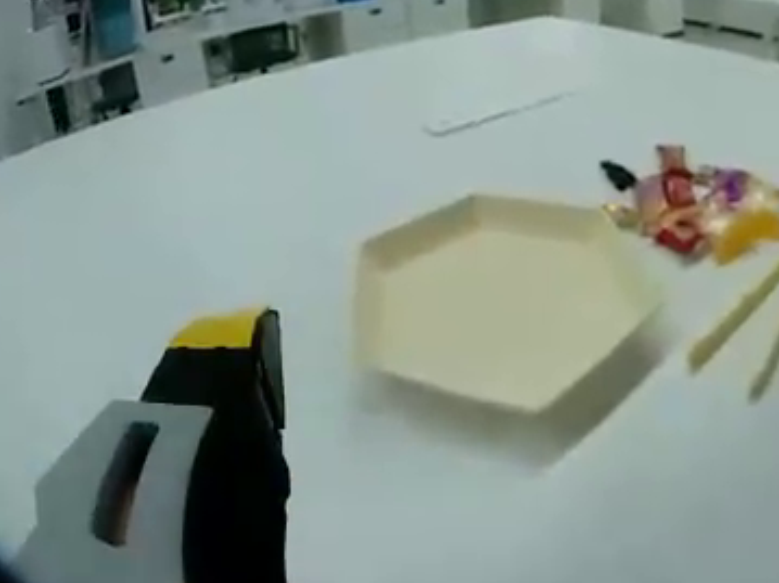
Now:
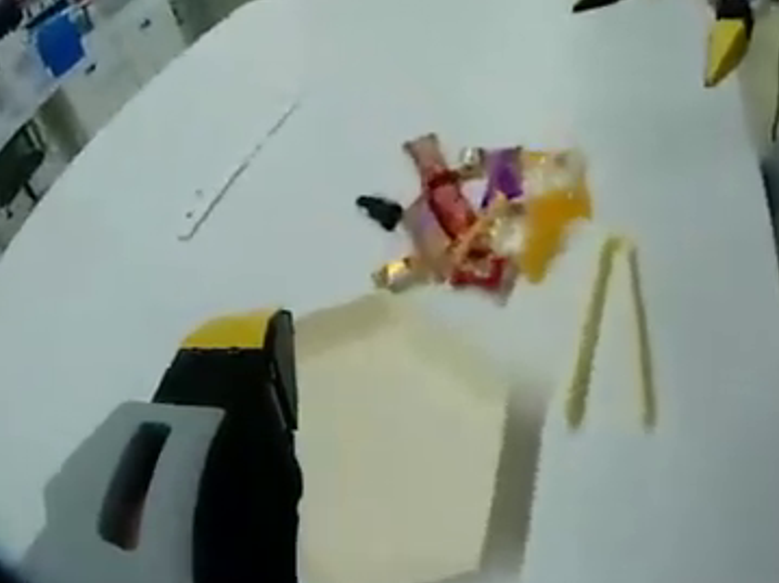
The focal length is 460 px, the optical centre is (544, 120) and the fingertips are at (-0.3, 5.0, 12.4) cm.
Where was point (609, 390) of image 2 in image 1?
[732, 360]
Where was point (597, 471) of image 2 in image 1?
[691, 408]
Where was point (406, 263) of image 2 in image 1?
[624, 211]
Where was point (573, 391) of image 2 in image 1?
[700, 348]
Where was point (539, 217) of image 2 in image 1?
[744, 222]
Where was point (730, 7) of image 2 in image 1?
out of view
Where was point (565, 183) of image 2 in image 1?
[777, 208]
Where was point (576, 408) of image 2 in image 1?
[698, 360]
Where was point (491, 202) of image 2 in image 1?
[712, 197]
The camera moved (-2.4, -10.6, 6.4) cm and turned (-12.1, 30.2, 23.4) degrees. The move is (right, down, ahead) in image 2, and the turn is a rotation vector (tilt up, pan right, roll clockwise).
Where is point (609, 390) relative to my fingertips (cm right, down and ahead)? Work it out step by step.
Same point in image 1: (732, 360)
Lens distortion: too large to triangulate
Depth by eye ≈ 24.9 cm
Right of the camera ≈ 4.1 cm
Down from the camera ≈ 16.9 cm
From the fingertips = (right, down, depth) − fingertips = (4.1, 16.9, 24.9) − (-0.3, 5.0, 12.4) = (4.4, 11.9, 12.5) cm
Between the fingers? no
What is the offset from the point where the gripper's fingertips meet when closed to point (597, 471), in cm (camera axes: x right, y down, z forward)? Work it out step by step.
Same point in image 1: (691, 408)
Lens distortion: too large to triangulate
Depth by eye ≈ 20.7 cm
Right of the camera ≈ 3.1 cm
Down from the camera ≈ 20.3 cm
From the fingertips = (right, down, depth) − fingertips = (3.1, 20.3, 20.7) − (-0.3, 5.0, 12.4) = (3.4, 15.3, 8.3) cm
Between the fingers? no
